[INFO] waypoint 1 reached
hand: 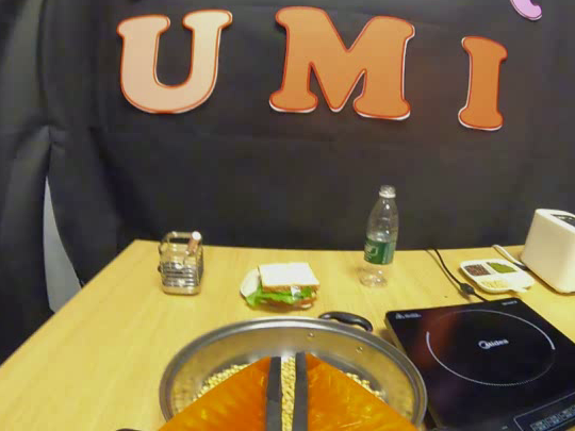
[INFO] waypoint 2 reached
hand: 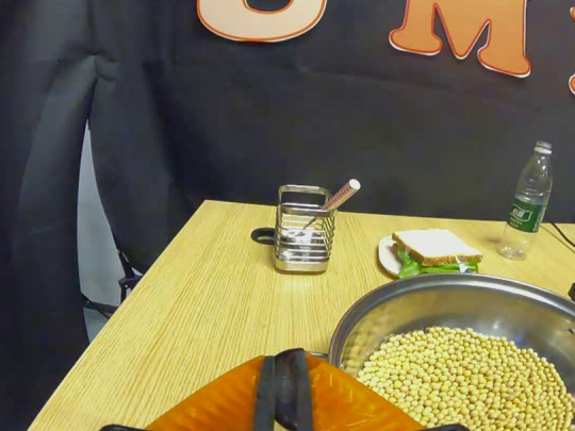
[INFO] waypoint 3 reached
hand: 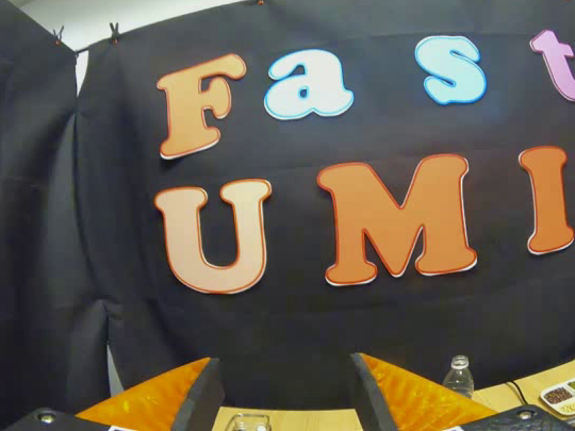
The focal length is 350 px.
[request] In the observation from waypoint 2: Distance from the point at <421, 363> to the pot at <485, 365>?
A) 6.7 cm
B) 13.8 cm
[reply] A
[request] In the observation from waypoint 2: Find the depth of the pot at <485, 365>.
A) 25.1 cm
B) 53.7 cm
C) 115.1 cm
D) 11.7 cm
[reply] A
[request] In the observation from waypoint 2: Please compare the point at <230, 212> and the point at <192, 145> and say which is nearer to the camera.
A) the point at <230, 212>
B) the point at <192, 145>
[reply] A
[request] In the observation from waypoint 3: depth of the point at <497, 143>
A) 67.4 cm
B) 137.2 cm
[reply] A
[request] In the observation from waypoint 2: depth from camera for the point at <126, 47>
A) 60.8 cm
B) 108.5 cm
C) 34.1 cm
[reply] A
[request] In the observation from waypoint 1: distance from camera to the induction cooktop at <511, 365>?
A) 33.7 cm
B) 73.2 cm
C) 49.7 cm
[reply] A
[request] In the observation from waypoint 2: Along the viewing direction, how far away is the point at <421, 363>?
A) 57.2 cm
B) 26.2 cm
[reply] B
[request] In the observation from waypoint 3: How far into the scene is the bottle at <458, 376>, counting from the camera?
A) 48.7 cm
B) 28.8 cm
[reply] A
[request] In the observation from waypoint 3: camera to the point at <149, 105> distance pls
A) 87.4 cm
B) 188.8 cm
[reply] A
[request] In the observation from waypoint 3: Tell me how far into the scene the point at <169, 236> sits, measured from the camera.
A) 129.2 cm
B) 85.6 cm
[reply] B
